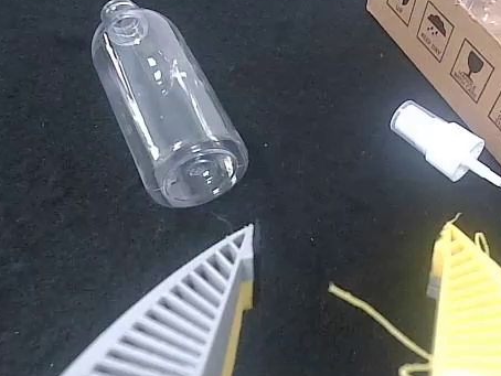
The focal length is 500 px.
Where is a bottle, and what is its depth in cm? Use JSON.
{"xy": [168, 116], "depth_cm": 20.1}
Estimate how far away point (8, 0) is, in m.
0.29
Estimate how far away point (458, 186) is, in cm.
23.8
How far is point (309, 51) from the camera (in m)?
0.29
